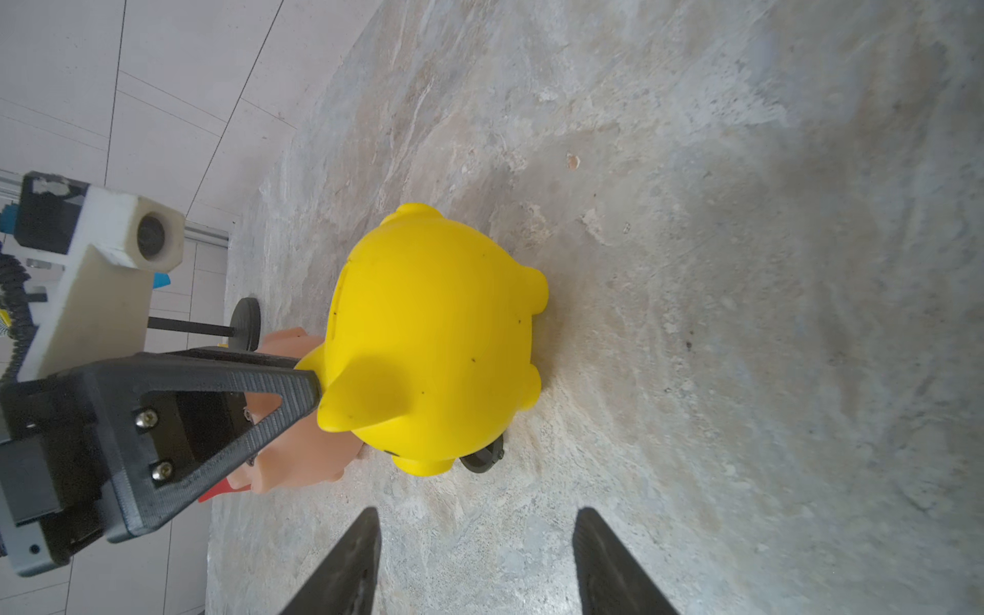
From the hand's current position, the yellow piggy bank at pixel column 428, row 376 is to the left.
In end-effector coordinates, the vertical delta from the gripper's pointing axis to the yellow piggy bank is 0.7cm up.
The approach-axis offset between the TCP and the yellow piggy bank is 5.6cm.
